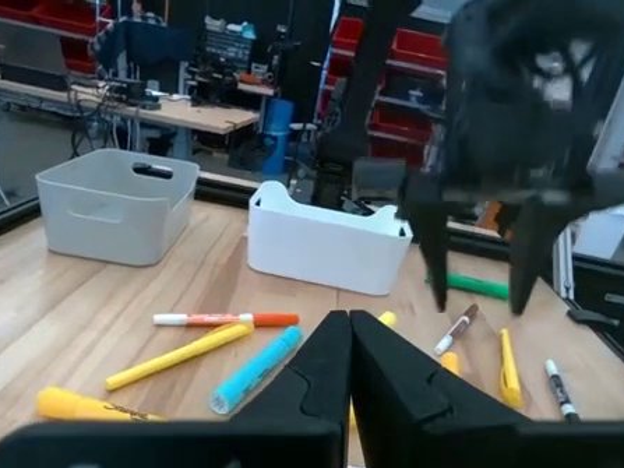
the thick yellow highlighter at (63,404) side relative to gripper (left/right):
Left
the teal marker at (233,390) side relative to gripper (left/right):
Left
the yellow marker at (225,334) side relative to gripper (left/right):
Left
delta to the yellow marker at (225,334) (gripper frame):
Left by 8.6 cm, down by 14.6 cm, forward by 25.5 cm
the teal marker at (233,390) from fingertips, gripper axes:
Left by 6.7 cm, down by 14.9 cm, forward by 17.9 cm
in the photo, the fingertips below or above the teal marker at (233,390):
Above
